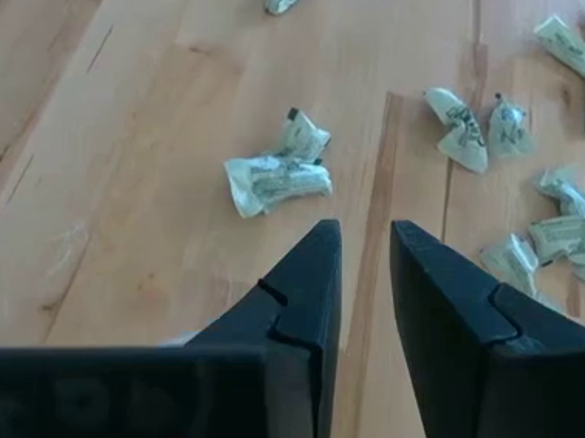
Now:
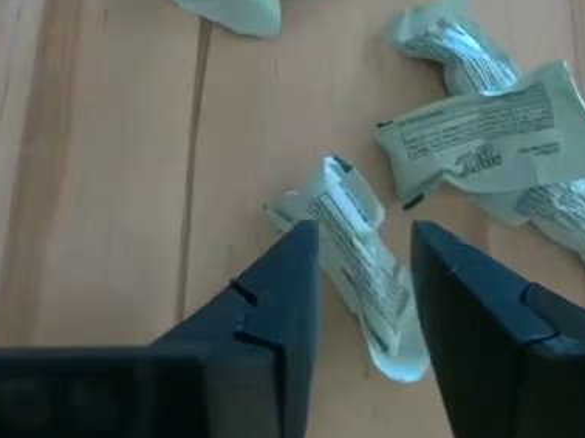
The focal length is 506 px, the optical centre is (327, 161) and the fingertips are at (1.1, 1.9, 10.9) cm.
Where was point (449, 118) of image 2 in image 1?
[566, 225]
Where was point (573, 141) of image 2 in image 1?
out of view
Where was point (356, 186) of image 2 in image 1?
[526, 249]
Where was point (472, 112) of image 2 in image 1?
[577, 224]
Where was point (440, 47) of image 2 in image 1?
[561, 191]
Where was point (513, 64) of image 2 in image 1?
out of view
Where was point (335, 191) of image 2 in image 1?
[517, 248]
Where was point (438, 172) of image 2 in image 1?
[560, 250]
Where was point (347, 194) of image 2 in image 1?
[522, 251]
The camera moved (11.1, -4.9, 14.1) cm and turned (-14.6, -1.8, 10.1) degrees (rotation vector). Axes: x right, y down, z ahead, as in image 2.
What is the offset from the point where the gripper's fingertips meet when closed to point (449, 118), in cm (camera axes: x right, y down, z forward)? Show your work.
Same point in image 1: (566, 225)
Lens distortion: small
Corrected for the turn = (566, 225) rotated by (14.6, 1.8, -10.1) degrees = (585, 50)
Disparity in x = 585 - 449 = 136 px
Pixels from centre = 585 - 327 = 258 px
Depth = (focal length × move right - pixels from centre × move ahead) / disparity = (506 × 11.1 - 258 × 14.1) / 136 = (5616.6 - 3637.8) / 136 = 1978.8 / 136 = 14.5 cm
Right of the camera = (x - centre x) × depth / focal length = (449 - 327) × 14.5 / 506 = 3.5 cm
Down from the camera = (y - centre y) × depth / focal length = (118 - 161) × 14.5 / 506 = -1.2 cm
From the fingertips = (right, down, depth) - fingertips = (3.5, -1.2, 14.5) - (1.1, 1.9, 10.9) = (2.4, -3.1, 3.6) cm
If I closed now, would that point be between the fingertips? no
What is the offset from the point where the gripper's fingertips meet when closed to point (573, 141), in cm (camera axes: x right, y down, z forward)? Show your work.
Same point in image 1: out of view, so can't triangulate
Estimated depth ≈ 13.6 cm
Right of the camera = (x - centre x) × depth / focal length = (573 - 327) × 13.6 / 506 = 6.6 cm
Down from the camera = (y - centre y) × depth / focal length = (141 - 161) × 13.6 / 506 = -0.5 cm
From the fingertips = (right, down, depth) - fingertips = (6.6, -0.5, 13.6) - (1.1, 1.9, 10.9) = (5.5, -2.4, 2.7) cm
If I closed now, would that point be between the fingertips? no
